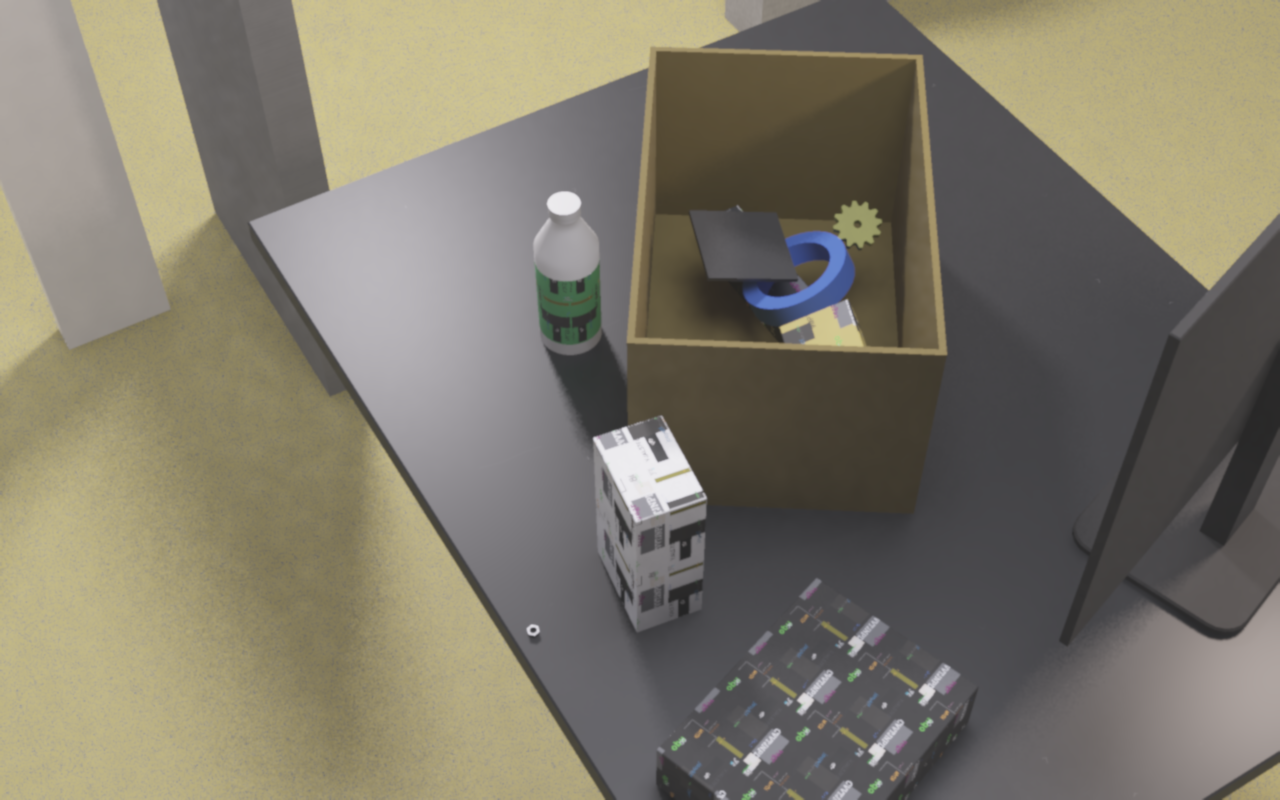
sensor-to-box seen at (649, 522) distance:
133 centimeters
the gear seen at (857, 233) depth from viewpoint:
161 centimeters
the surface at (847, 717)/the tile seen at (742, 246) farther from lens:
The tile seen at (742, 246)
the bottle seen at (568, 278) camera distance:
157 centimeters
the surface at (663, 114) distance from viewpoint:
167 centimeters
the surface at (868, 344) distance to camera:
166 centimeters
